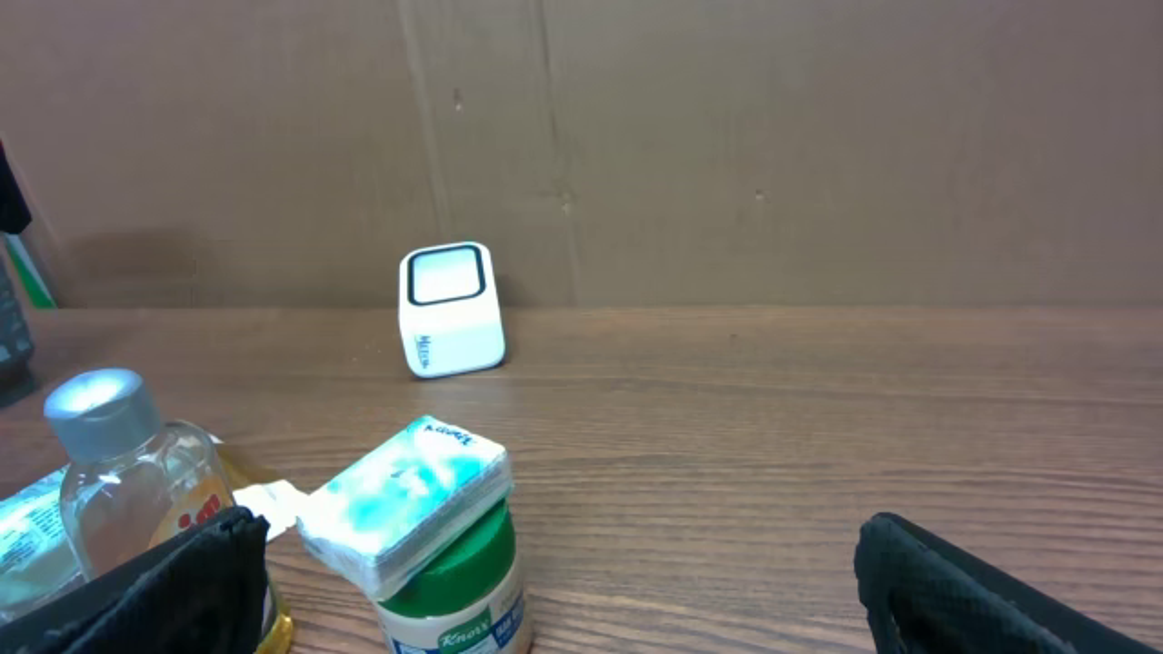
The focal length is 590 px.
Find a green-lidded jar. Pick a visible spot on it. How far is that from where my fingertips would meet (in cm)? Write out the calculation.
Where the fingertips would meet: pixel (574, 540), depth ≈ 9.5 cm
Green-lidded jar: pixel (455, 614), depth ≈ 23.4 cm
Forward = object depth - fingertip depth = 23.4 - 9.5 = 13.9 cm
Right of the fingertips ≈ -4.8 cm
Down from the fingertips ≈ 8.1 cm
Distance = √(forward² + right² + down²) = √(13.9² + (-4.8)² + 8.1²) = 16.8 cm
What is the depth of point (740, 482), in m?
0.371
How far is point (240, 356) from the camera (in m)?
0.628
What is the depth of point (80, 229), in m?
0.802
